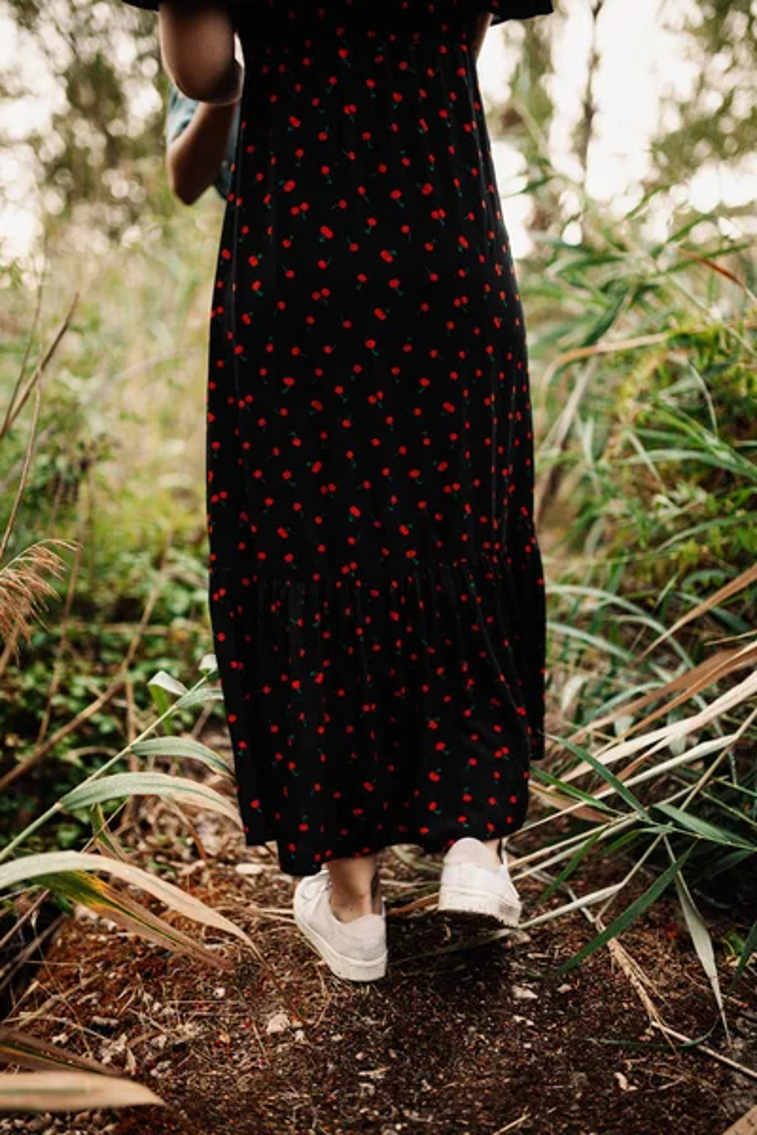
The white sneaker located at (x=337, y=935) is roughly 10 cm across.
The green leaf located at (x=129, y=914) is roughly 3 cm across.
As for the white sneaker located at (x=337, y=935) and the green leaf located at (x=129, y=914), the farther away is the white sneaker.
